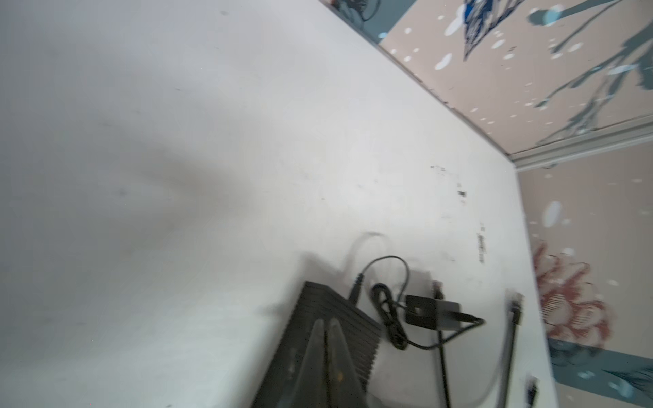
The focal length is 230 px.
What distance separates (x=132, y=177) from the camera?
0.409 ft

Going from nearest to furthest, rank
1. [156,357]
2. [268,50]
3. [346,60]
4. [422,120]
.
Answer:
[156,357]
[268,50]
[346,60]
[422,120]

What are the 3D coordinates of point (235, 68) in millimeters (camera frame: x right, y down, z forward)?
(-68, -92, 173)

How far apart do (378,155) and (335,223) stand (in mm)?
99

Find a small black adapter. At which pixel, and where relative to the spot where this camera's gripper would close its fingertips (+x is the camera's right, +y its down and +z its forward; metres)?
[431, 313], offset (0.100, 0.049, 0.120)

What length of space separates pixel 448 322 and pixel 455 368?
0.106 metres

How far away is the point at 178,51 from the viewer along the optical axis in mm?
151

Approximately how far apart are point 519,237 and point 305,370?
63.6 cm

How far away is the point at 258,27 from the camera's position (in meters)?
0.193

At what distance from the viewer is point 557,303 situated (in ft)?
1.791

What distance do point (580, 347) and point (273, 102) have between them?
78.7 cm

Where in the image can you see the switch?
(339, 318)

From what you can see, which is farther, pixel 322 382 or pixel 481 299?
pixel 481 299

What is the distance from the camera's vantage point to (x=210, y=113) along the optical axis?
0.156 metres

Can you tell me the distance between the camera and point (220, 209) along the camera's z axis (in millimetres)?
149

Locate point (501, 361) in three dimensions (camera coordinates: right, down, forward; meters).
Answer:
(0.272, 0.235, 0.352)

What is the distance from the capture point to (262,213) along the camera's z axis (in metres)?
0.165

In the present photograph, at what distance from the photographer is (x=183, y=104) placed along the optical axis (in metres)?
0.147

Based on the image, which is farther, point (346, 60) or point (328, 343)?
point (346, 60)
